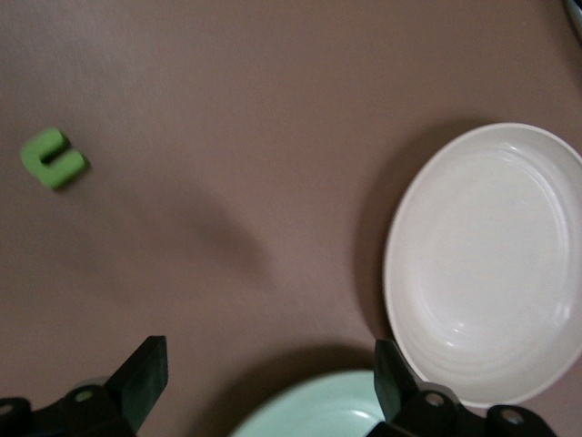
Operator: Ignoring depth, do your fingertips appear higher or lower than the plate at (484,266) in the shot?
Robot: lower
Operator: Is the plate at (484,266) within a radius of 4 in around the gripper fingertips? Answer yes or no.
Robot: no
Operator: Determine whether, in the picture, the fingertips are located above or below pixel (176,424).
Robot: above
